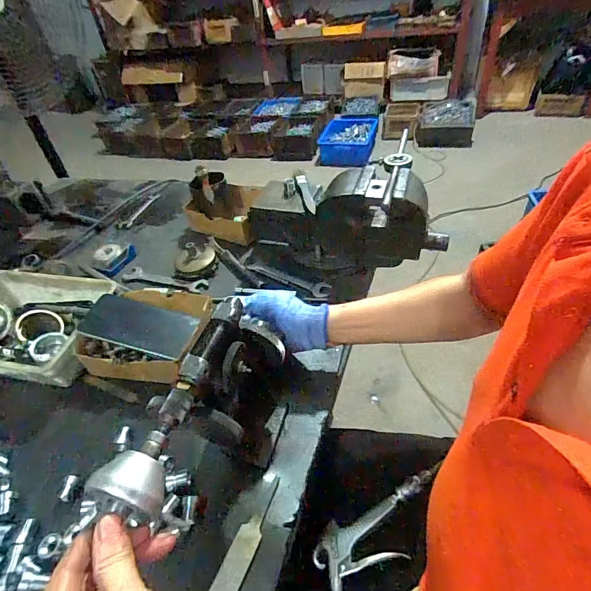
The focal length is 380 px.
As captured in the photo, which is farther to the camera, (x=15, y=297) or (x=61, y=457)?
(x=15, y=297)

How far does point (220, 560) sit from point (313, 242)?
0.444 m

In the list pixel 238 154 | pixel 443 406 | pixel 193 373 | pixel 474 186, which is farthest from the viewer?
pixel 238 154

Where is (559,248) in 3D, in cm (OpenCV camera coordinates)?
(14.6, -2.6, 20.7)

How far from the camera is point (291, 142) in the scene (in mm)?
2420

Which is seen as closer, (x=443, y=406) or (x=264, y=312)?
(x=264, y=312)

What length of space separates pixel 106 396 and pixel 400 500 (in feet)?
1.360

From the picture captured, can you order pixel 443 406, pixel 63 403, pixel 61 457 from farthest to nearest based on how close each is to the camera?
pixel 443 406 > pixel 63 403 > pixel 61 457

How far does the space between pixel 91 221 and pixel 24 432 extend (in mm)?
555

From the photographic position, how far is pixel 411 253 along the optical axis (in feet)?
2.078

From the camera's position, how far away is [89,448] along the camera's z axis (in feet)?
1.546

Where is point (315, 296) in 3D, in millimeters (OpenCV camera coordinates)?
(33, 0, 625)

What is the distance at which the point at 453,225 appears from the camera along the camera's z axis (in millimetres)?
1741

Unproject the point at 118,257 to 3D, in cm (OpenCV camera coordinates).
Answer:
(-35.0, -7.5, 73.5)

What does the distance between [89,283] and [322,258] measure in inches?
15.23

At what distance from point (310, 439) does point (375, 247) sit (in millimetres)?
331

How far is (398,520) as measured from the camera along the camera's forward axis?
0.477m

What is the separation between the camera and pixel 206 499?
407mm

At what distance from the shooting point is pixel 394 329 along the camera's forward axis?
0.468m

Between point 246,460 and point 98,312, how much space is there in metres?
0.318

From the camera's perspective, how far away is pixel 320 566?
484mm

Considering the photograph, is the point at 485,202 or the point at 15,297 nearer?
the point at 15,297

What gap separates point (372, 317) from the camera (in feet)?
1.539
